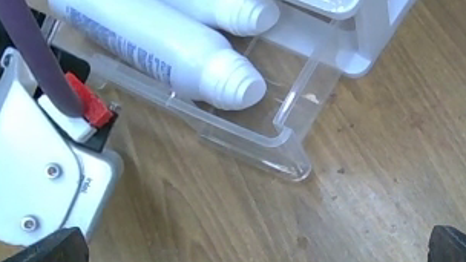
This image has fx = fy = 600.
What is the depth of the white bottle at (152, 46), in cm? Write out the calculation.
Physical size ≈ 4.1 cm
Edge pixels: (140, 70), (173, 9)
Size in the image = √((173 − 140)² + (70 − 9)²) = 69 px
Distance from the camera = focal length × physical size / size in the image = 600 × 4.1 / 69 = 35.7 cm
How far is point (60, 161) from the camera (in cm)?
20.5
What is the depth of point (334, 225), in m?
0.343
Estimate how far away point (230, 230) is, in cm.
35.6
